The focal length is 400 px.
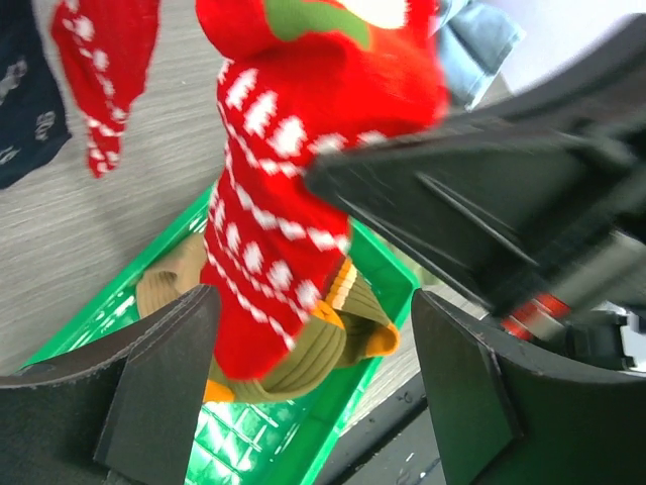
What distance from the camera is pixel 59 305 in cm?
34.7

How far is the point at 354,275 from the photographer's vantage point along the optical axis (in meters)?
0.44

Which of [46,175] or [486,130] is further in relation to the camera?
[46,175]

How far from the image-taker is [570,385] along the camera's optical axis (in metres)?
0.06

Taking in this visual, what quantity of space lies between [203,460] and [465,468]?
344 mm

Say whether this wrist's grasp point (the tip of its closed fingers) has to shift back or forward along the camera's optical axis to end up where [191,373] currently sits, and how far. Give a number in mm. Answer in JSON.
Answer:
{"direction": "back", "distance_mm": 35}

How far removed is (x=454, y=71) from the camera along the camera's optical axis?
613 mm

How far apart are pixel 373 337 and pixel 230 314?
0.807 feet

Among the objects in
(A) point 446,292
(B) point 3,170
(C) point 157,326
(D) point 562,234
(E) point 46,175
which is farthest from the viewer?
(A) point 446,292

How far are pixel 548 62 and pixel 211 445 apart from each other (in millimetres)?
794

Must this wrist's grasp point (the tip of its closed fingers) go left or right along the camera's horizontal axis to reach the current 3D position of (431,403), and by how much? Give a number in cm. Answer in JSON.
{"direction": "right", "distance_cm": 3.6}

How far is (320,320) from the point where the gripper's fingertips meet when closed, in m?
0.25

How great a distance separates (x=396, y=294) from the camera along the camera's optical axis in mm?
462

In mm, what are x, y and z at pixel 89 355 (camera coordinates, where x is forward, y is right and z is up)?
(80, -48, -22)

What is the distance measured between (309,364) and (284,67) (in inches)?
12.20

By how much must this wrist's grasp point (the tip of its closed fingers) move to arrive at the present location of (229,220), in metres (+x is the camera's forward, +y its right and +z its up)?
(0.016, -0.036, 0.028)

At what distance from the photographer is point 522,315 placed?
137 millimetres

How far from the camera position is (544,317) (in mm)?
133

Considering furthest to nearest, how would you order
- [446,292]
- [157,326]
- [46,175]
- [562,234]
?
[446,292]
[46,175]
[562,234]
[157,326]

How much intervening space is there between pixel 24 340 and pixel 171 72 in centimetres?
30.9

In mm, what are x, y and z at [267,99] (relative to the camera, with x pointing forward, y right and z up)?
(122, -17, 45)

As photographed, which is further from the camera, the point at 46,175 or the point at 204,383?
the point at 46,175

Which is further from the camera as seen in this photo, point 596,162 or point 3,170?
point 3,170

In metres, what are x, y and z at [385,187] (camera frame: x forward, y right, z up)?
(0.129, 0.020, 0.019)

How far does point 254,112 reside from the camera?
12.5 cm

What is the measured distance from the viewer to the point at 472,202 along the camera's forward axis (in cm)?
12.9

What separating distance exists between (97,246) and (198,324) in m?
0.31
